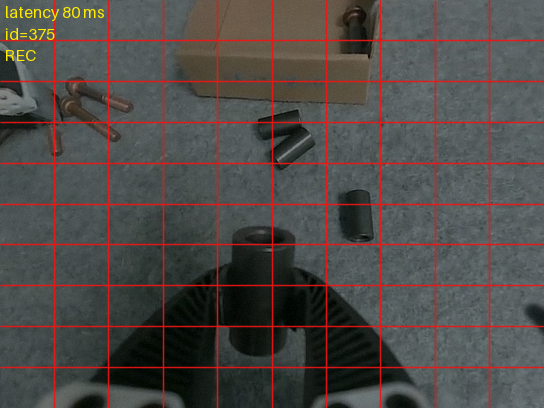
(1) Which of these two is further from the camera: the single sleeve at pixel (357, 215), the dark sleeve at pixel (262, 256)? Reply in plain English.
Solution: Ranking the single sleeve at pixel (357, 215) and the dark sleeve at pixel (262, 256) by depth, the farther comes out as the single sleeve.
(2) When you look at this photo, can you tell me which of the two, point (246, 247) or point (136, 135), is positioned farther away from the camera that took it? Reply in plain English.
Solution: Of the pair point (246, 247) and point (136, 135), the one farther out is point (136, 135).
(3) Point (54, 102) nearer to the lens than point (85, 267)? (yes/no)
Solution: no
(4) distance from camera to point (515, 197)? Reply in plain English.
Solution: In this image, the depth of point (515, 197) is roughly 26.3cm.
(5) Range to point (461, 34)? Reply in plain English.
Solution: By my estimate, point (461, 34) is 32.5cm from the camera.
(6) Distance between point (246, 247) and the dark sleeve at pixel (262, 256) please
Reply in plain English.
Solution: Measured point to point, point (246, 247) and the dark sleeve at pixel (262, 256) are 0.6cm apart.
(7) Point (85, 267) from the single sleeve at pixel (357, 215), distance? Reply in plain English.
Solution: The estimated distance from the single sleeve at pixel (357, 215) to point (85, 267) is 21.8cm.
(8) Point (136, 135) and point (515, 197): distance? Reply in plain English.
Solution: The straight-line distance between point (136, 135) and point (515, 197) is 31.2cm.
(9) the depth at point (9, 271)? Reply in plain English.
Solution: The depth at point (9, 271) is 32.0cm.
